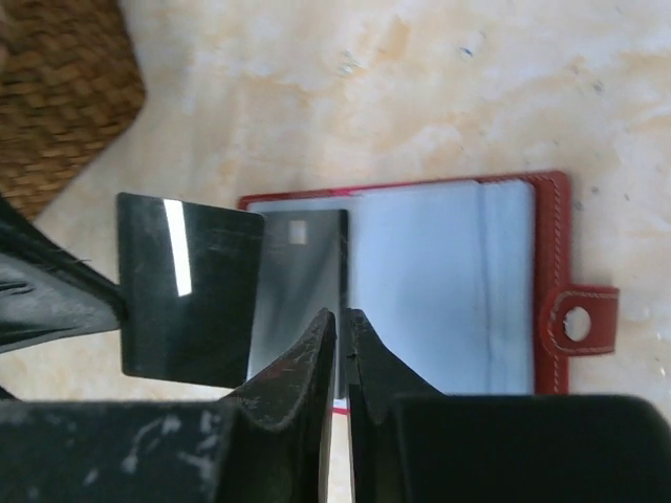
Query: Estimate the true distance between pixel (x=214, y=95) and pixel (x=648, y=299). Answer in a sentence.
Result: In the real scene, pixel (x=214, y=95) and pixel (x=648, y=299) are separated by 9.2 inches, point to point.
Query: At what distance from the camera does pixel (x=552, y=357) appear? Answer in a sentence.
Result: Seen from the camera, pixel (x=552, y=357) lies at a depth of 6.1 inches.
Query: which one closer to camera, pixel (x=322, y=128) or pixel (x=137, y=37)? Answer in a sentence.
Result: Comparing pixel (x=322, y=128) with pixel (x=137, y=37), the nearer to the camera is pixel (x=322, y=128).
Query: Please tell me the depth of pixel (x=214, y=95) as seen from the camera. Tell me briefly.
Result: By my estimate, pixel (x=214, y=95) is 10.3 inches from the camera.
